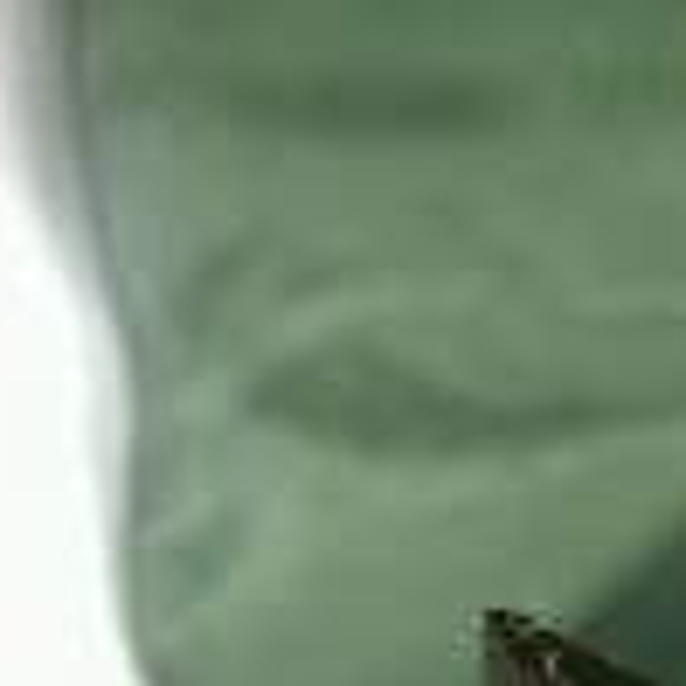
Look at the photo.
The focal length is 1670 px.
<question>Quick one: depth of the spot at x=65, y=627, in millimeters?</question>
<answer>Depth: 248 millimeters.</answer>
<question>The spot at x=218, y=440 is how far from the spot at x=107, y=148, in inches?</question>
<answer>I'd say 2.3 inches.</answer>
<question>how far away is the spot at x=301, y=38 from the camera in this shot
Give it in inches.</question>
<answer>Maybe 7.7 inches.</answer>
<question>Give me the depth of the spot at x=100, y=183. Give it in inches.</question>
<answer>It's about 7.7 inches away.</answer>
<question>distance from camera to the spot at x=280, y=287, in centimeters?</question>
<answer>Depth: 22.3 centimeters.</answer>
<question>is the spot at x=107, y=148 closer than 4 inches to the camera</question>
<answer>No.</answer>
